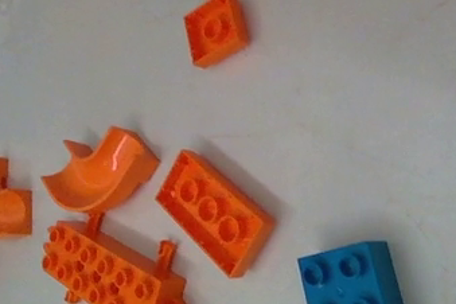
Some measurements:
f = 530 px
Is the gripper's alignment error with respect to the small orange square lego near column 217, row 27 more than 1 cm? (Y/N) Y
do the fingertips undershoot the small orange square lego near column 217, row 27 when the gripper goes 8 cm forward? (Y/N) Y
